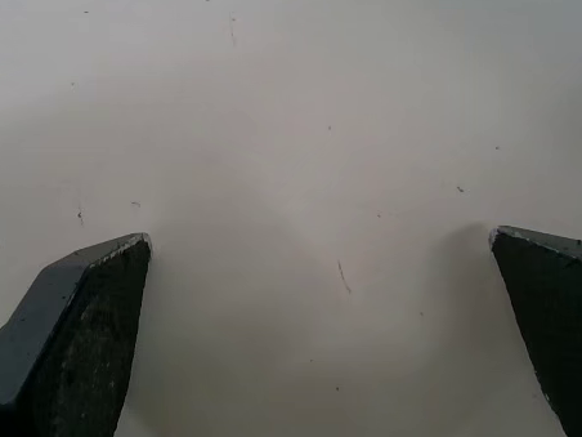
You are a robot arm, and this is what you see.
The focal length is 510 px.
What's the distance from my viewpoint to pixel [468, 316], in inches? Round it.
4
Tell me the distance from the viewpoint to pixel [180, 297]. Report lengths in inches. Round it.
4
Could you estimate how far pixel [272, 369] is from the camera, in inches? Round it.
4
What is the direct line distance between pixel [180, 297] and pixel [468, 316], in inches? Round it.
2
